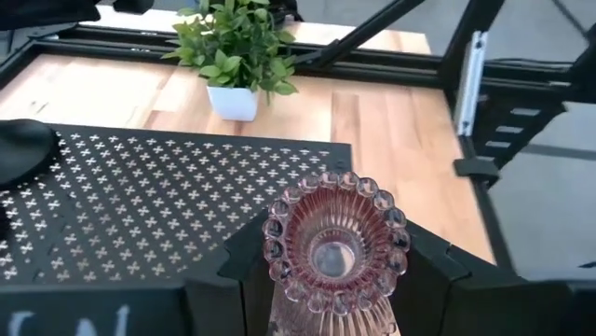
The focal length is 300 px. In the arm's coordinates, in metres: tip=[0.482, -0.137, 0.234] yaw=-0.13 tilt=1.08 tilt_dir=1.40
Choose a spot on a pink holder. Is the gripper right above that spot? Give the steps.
Pink holder: at (336, 244)
Where the gripper would land: (328, 223)
Gap right in the image ≈ -0.001 m
Gap up in the image ≈ -0.016 m
Image right, in the arm's axes = (cos(yaw), sin(yaw)) = (cos(-0.13), sin(-0.13)) = (0.992, -0.130)
Image up, in the arm's axes = (-sin(yaw), cos(yaw)) = (0.130, 0.992)
Move = gap right × image right + gap up × image up = -0.001 × (0.992, -0.130) + (-0.016) × (0.130, 0.992) = (-0.003, -0.016) m
Goal = tip + move = (0.482, -0.137) + (-0.003, -0.016) = (0.479, -0.153) m
Distance to move = √((-0.003)² + (-0.016)²) = 0.016 m
Lined up (within 0.02 m)? 0.016 < 0.02, so yes
